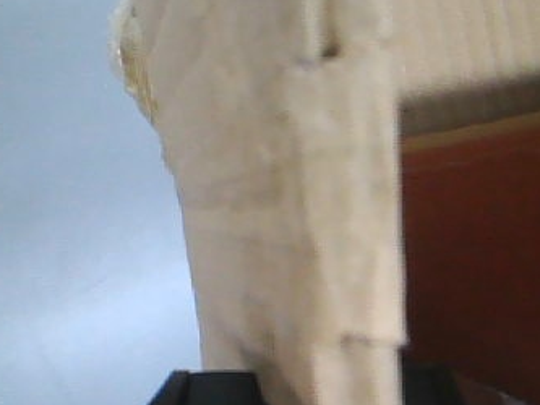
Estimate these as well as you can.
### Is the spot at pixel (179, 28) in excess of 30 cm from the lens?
no

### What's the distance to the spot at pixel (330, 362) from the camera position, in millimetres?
77 mm

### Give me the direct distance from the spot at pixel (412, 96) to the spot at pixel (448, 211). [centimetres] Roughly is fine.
6 cm

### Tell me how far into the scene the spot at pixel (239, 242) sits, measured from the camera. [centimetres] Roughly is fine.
12 cm

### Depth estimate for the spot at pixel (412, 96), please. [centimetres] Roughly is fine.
26 cm

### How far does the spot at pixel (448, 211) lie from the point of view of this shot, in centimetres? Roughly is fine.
22 cm

